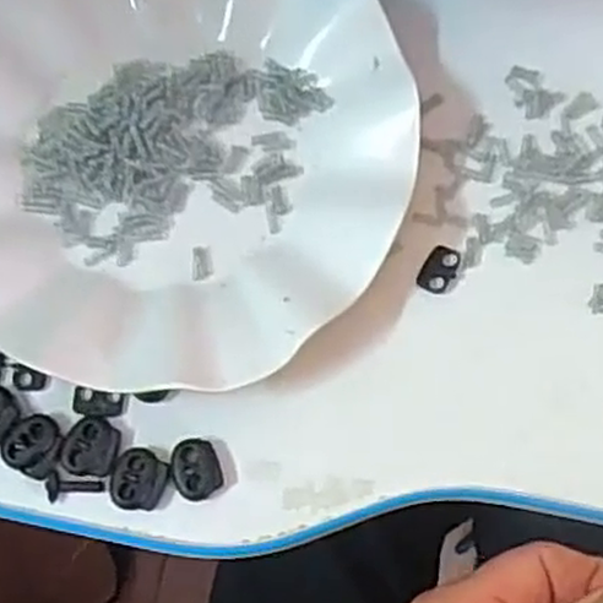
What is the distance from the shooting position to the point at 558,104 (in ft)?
1.13

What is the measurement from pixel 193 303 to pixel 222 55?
9.8cm

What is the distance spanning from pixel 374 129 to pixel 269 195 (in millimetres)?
46

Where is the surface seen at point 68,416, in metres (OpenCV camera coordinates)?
(-0.083, 0.041, 0.322)

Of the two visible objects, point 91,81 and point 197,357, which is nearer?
point 197,357

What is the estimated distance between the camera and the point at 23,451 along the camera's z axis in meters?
0.32

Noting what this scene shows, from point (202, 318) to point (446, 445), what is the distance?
9.8cm

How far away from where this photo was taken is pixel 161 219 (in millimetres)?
339

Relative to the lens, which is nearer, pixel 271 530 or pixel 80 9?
pixel 271 530

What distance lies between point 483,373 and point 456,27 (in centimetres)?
13.7

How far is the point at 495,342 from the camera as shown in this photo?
321mm

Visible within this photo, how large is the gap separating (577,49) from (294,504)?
20.5 cm

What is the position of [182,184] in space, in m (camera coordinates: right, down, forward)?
(-0.044, -0.043, 0.340)

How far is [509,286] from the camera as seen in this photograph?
0.33m

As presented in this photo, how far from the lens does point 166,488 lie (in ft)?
1.01

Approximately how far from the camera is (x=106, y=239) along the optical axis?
1.109 ft

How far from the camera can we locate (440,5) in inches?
14.08

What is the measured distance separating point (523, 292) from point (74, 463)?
0.567ft

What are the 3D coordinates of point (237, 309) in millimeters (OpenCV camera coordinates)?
(-22, 3, 318)

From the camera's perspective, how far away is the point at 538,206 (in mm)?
333
